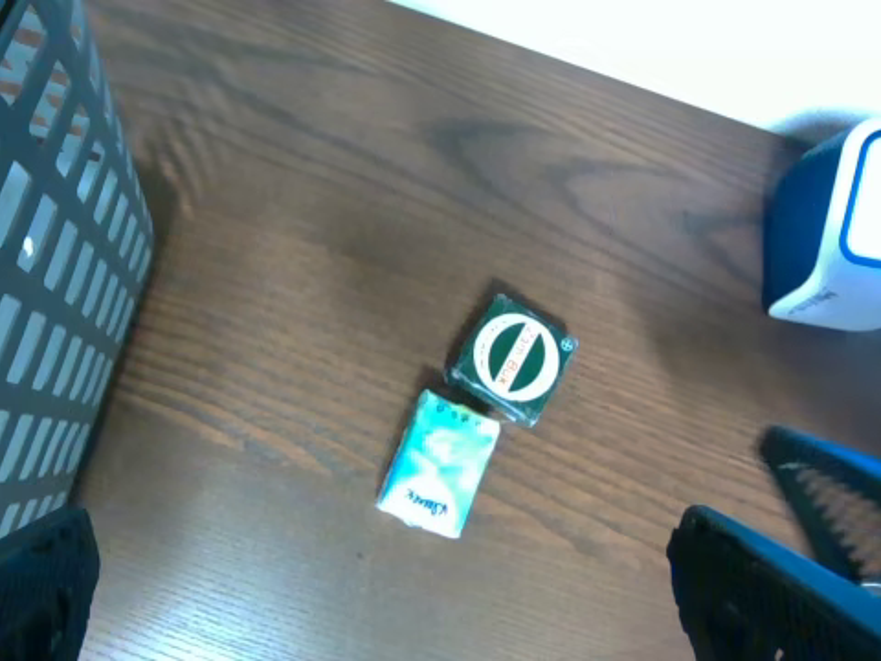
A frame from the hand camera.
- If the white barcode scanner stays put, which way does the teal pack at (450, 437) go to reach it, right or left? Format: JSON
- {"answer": "right"}
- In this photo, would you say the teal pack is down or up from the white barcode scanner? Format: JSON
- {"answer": "down"}
